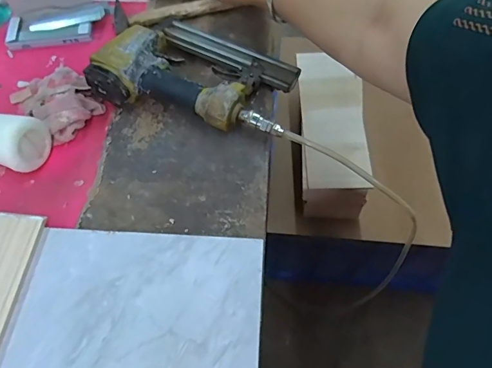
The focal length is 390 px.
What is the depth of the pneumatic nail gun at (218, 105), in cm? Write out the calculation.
Endpoints: (101, 47), (290, 91)
Actual span ≈ 25.1 cm
Span in pixels = √((290 - 101)² + (91 - 47)²) = 194 px
Distance = focal length · actual span / span in pixels = 390 · 25.1 / 194 = 50.5 cm
